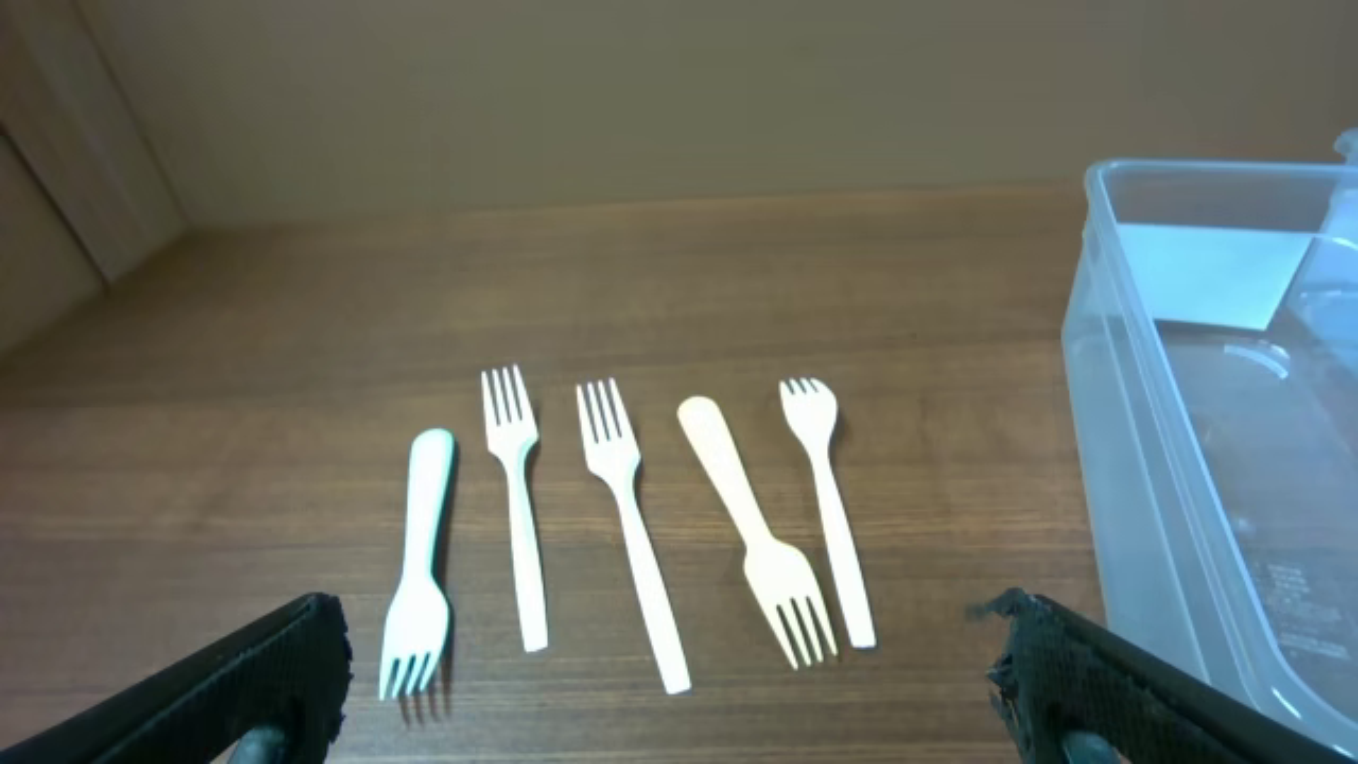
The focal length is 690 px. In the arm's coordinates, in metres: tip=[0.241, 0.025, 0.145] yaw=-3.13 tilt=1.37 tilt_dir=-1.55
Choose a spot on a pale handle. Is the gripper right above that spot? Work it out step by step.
Pale handle: at (701, 414)
Spot straight below the gripper: below the image
Error right in the image ~ -0.001 m
Error up in the image ~ 0.229 m
Image right, in the arm's axes = (cos(yaw), sin(yaw)) = (cos(-3.13), sin(-3.13)) = (-1.000, -0.012)
Image up, in the arm's axes = (-sin(yaw), cos(yaw)) = (0.012, -1.000)
Move = error right * image right + error up * image up = -0.001 * (-1.000, -0.012) + 0.229 * (0.012, -1.000) = (0.004, -0.229) m
Target = tip + move = (0.241, 0.025) + (0.004, -0.229) = (0.245, -0.204) m
Length of the move = sqrt(0.004**2 + (-0.229)**2) = 0.229 m
Lined up (within 0.02 m)? 0.229 >= 0.02, so no
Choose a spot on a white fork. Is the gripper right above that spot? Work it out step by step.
White fork: at (512, 425)
Spot straight below the gripper: below the image
Error right in the image ~ -0.104 m
Error up in the image ~ 0.230 m
Image right, in the arm's axes = (cos(yaw), sin(yaw)) = (cos(-3.13), sin(-3.13)) = (-1.000, -0.012)
Image up, in the arm's axes = (-sin(yaw), cos(yaw)) = (0.012, -1.000)
Move = error right * image right + error up * image up = -0.104 * (-1.000, -0.012) + 0.230 * (0.012, -1.000) = (0.107, -0.229) m
Target = tip + move = (0.241, 0.025) + (0.107, -0.229) = (0.348, -0.204) m
Length of the move = sqrt(0.107**2 + (-0.229)**2) = 0.253 m
Lined up (within 0.02 m)? 0.253 >= 0.02, so no
